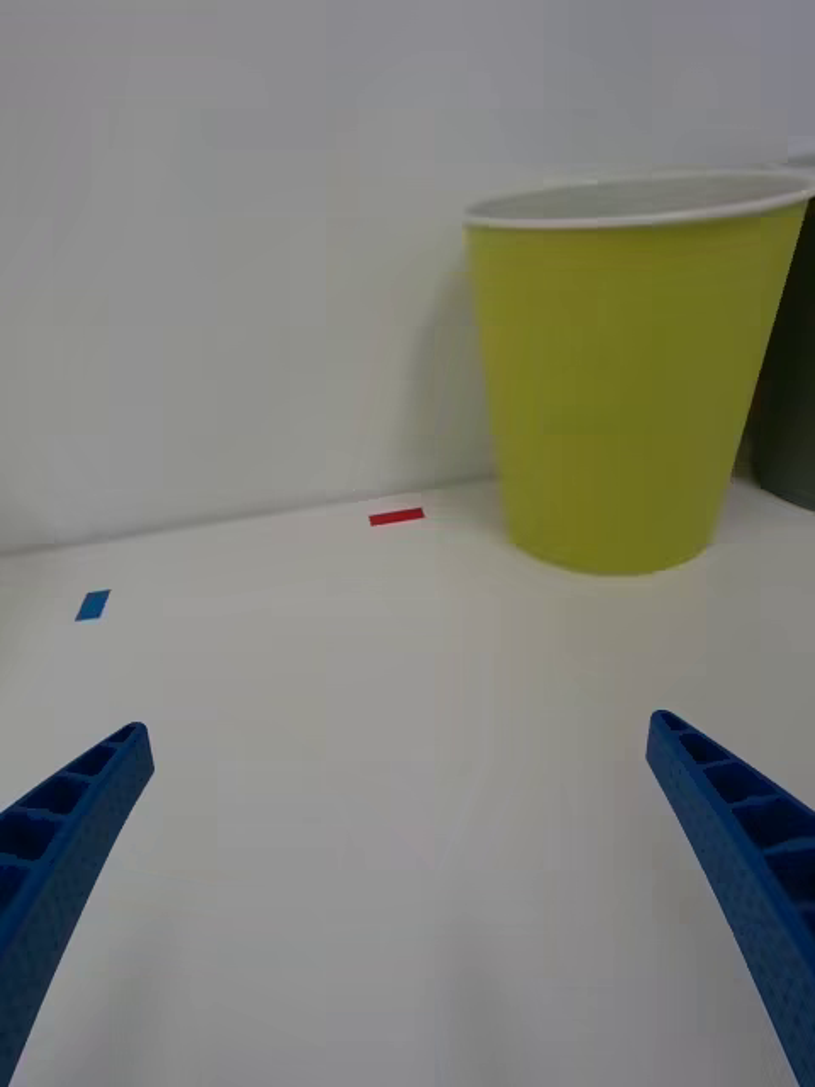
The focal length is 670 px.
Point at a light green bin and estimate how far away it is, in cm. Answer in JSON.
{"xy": [622, 374], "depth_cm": 37.6}
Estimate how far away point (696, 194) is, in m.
0.461
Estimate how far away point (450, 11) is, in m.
0.425
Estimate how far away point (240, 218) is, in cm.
47.2
